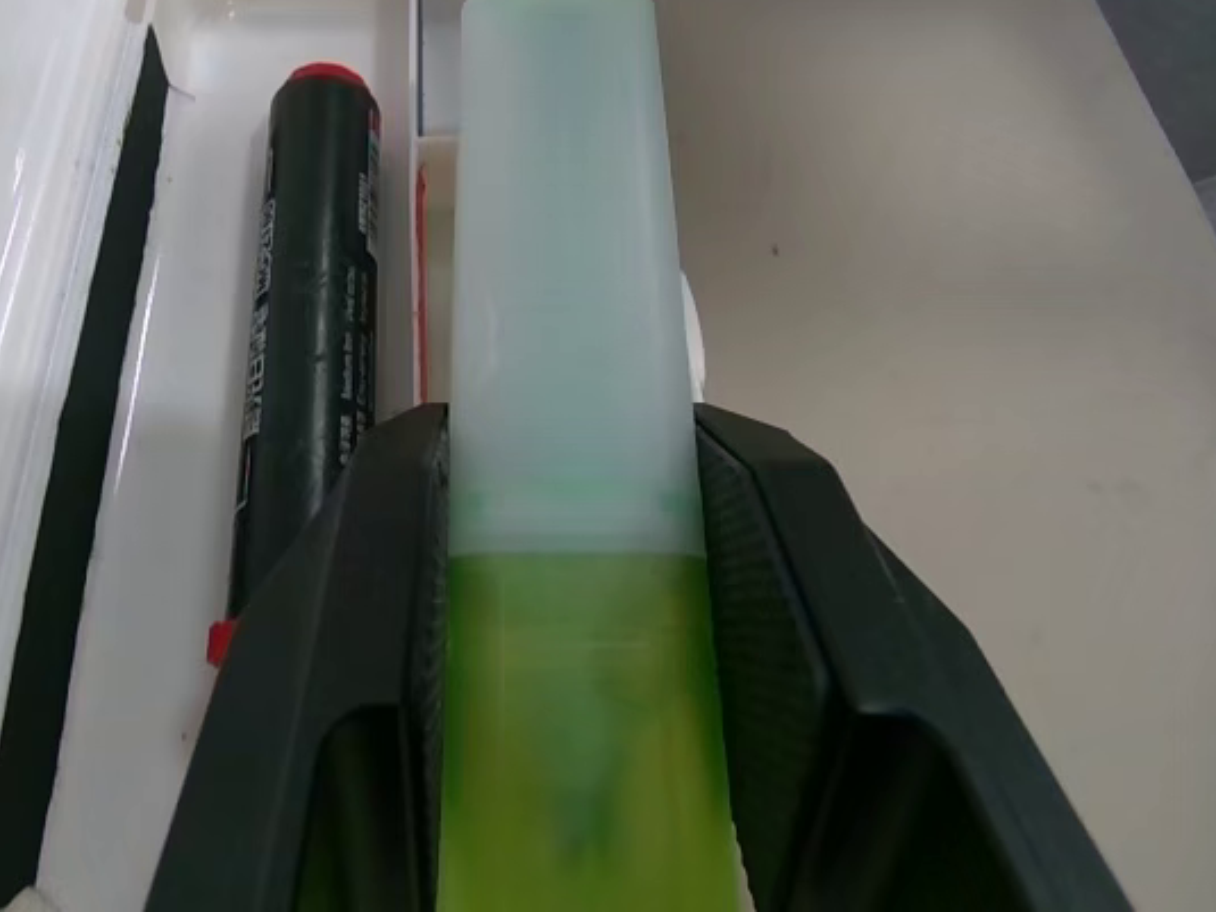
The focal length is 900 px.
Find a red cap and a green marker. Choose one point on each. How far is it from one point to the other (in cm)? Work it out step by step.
Red cap: pixel (339, 71), depth ≈ 14.7 cm
Green marker: pixel (582, 719), depth ≈ 7.8 cm
Gap across the image ≈ 8.6 cm
Depth gap = 14.7 - 7.8 = 6.9 cm
Total distance = sqrt(gap across the image^2 + depth gap^2) = sqrt(8.6^2 + 6.9^2) = 11.0 cm
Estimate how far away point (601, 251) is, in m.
0.098
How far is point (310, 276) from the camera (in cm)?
12.9
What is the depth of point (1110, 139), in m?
0.157
